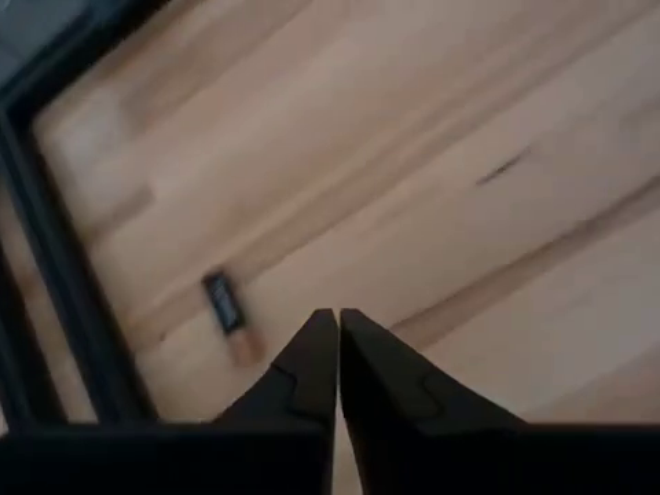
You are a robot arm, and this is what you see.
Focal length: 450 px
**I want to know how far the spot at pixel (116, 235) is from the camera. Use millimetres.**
~252 mm

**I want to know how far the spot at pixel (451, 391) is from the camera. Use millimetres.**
~67 mm

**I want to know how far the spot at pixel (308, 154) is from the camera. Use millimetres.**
~235 mm

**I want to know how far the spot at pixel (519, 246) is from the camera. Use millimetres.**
~205 mm

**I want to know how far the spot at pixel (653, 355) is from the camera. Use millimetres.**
~186 mm

